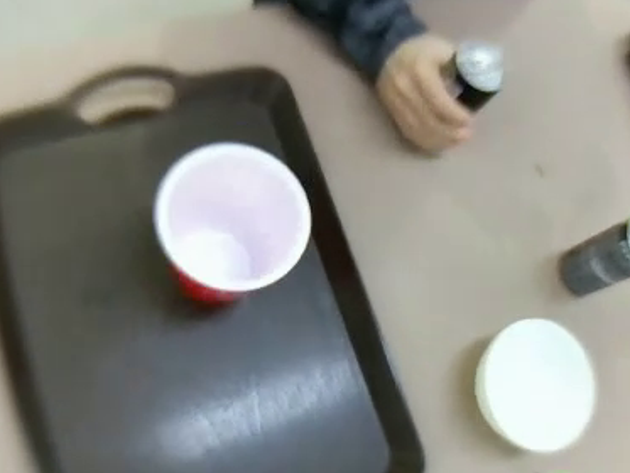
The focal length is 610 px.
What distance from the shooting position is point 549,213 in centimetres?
62.3

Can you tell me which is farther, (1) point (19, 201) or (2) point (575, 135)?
(2) point (575, 135)

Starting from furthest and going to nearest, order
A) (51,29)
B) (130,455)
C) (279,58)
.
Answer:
1. (51,29)
2. (279,58)
3. (130,455)

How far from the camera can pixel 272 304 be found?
1.634ft

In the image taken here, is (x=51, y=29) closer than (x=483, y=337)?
No

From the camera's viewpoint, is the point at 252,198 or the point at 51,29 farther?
the point at 51,29

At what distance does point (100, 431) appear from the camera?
0.424 m

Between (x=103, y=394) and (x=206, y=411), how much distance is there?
3.18 inches

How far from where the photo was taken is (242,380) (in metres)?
0.471

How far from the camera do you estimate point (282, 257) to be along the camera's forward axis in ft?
1.401

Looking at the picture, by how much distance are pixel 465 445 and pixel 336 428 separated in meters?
0.122

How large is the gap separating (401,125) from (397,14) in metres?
0.109

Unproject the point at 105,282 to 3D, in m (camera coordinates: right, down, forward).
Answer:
(-0.164, 0.035, 0.460)

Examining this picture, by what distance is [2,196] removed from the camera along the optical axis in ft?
1.471

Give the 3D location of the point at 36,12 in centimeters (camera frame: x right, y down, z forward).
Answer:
(-75.5, -61.6, 147.9)

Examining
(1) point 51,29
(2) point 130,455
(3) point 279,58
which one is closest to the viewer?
(2) point 130,455

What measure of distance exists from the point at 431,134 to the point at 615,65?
1.255 feet

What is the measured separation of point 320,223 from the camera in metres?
0.522

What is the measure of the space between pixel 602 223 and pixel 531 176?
0.101m

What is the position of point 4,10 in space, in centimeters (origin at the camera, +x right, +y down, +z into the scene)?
(-83.9, -62.0, 144.3)

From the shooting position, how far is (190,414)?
0.450 metres

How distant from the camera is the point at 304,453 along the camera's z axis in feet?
1.528

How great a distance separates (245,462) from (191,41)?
0.382m
